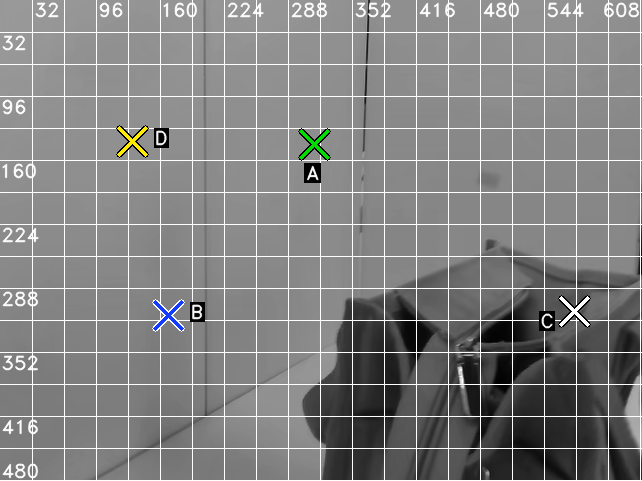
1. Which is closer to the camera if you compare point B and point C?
Point C.
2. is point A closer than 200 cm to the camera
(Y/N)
Y.
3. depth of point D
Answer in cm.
54.9 cm.
